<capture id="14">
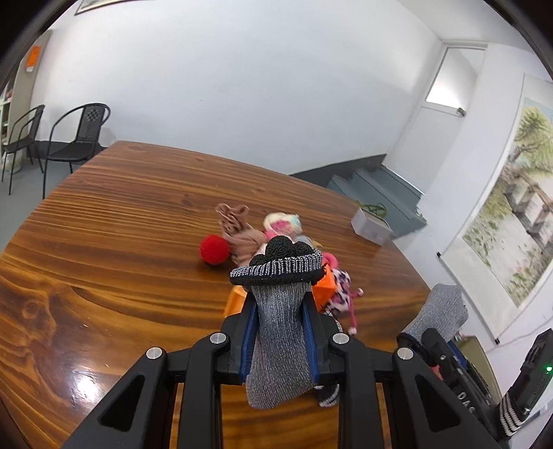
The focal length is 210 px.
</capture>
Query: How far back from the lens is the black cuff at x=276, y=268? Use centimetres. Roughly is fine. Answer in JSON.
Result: {"result_cm": 10}
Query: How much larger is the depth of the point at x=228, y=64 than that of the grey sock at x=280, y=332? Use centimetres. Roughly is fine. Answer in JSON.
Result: {"result_cm": 112}
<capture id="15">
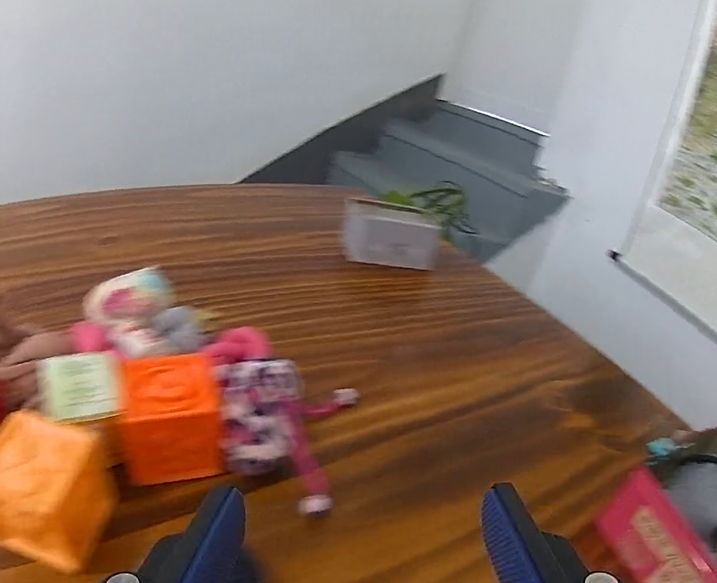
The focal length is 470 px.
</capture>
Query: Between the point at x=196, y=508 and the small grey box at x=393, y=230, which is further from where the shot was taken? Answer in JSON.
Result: {"result": "small grey box at x=393, y=230"}
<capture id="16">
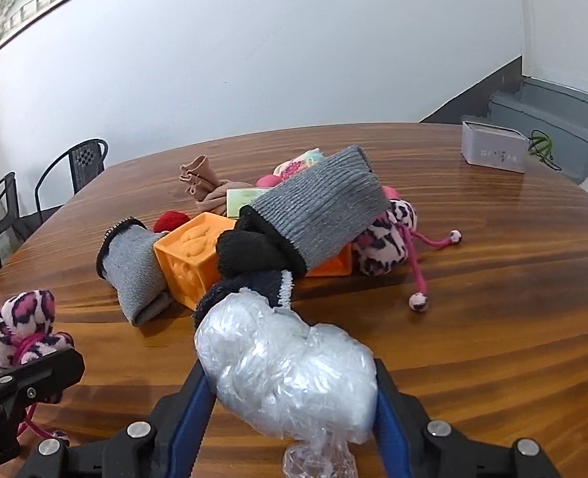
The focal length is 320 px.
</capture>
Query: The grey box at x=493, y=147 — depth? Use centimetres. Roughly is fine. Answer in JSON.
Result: {"result_cm": 43}
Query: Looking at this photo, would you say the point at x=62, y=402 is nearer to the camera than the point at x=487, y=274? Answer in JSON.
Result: {"result": true}
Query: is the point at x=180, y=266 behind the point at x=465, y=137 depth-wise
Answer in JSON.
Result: {"result": false}
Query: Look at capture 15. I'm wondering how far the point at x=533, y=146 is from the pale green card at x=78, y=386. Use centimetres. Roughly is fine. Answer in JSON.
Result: {"result_cm": 175}
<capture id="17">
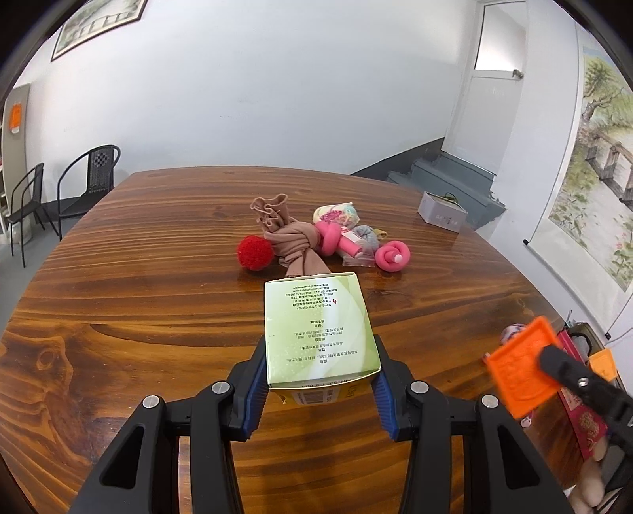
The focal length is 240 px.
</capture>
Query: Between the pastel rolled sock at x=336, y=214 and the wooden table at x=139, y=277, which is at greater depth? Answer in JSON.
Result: {"result": "pastel rolled sock"}
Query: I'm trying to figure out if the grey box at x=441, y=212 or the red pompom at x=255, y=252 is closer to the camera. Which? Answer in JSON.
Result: {"result": "red pompom"}
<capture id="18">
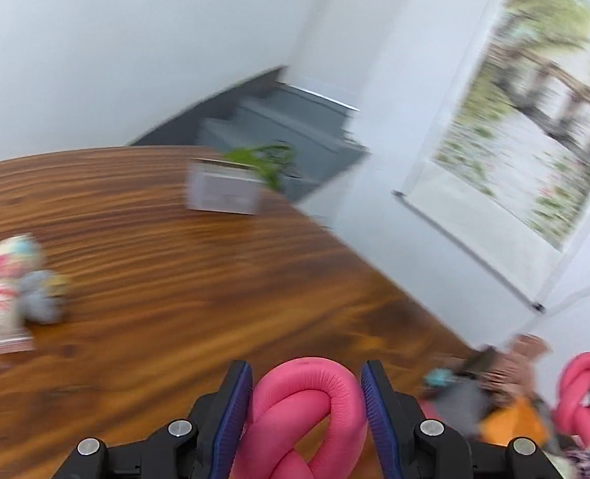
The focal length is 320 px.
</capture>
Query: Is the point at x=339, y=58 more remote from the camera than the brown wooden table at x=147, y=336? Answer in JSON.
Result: {"result": true}
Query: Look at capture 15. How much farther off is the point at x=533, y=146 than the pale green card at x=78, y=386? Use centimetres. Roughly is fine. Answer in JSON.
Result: {"result_cm": 143}
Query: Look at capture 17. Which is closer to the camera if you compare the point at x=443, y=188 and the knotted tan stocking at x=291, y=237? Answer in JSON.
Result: {"result": "knotted tan stocking at x=291, y=237"}
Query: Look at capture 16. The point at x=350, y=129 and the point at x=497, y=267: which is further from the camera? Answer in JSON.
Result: {"result": "point at x=350, y=129"}
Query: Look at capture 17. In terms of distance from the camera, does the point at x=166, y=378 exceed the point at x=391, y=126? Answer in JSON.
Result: {"result": false}
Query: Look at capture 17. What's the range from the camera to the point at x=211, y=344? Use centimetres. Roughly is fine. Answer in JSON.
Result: {"result_cm": 19}
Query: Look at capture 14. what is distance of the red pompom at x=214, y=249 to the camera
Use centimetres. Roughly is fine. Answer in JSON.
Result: {"result_cm": 27}
